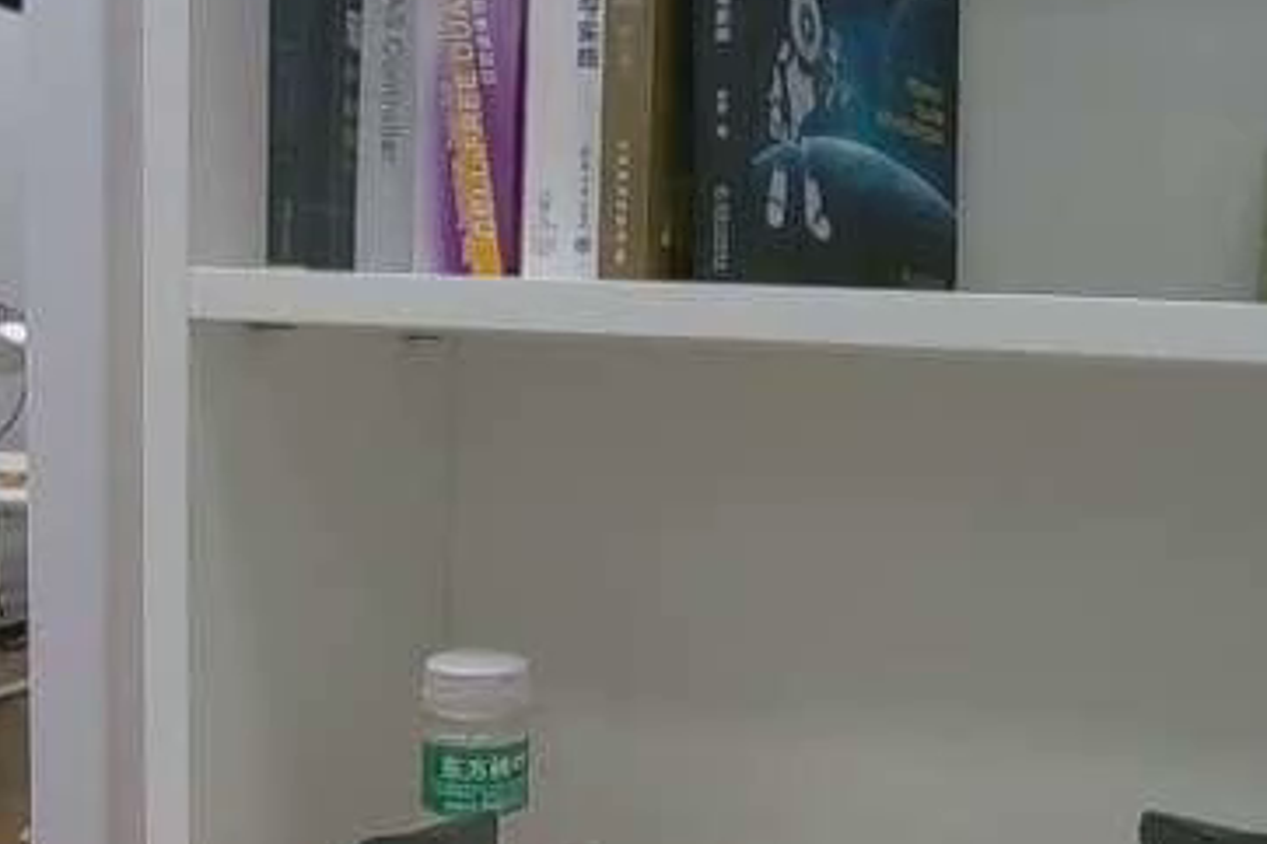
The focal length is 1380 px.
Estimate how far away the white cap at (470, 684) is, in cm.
50.6
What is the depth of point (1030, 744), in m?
0.683
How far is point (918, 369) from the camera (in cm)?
52.3
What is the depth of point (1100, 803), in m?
0.679
